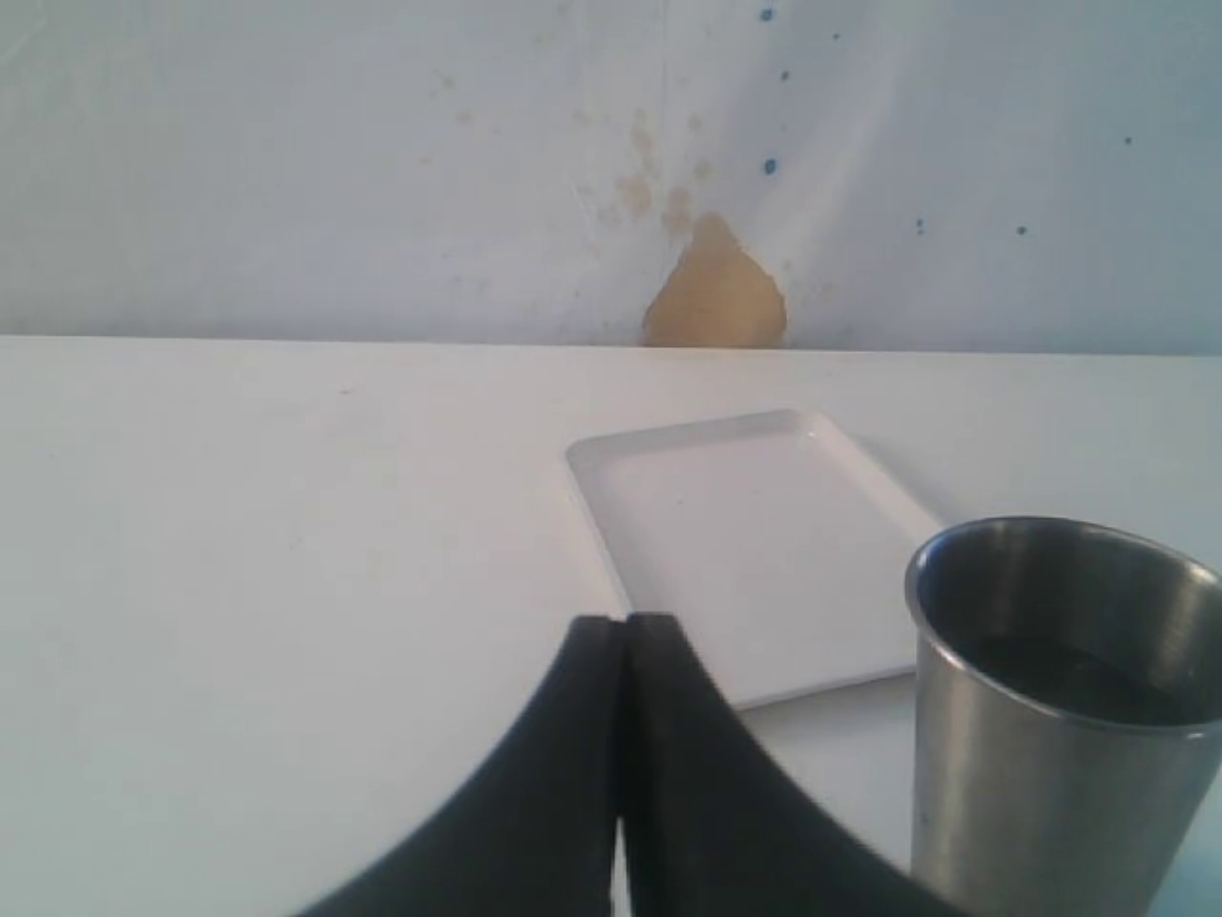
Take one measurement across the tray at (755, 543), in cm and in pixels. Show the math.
Real span ≈ 17.9 cm
Edges: (619, 584), (938, 514)
Span in the image = √((938 - 619)² + (584 - 514)²) = 327 px
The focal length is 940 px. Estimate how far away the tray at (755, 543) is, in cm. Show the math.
Depth = focal length · real span / span in the image = 940 · 17.9 / 327 = 51.5 cm
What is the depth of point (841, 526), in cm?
52.6
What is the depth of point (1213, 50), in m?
0.653
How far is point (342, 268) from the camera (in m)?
0.759
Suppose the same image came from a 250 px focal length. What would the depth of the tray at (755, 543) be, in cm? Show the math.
Depth = focal length · real span / span in the image = 250 · 17.9 / 327 = 13.7 cm
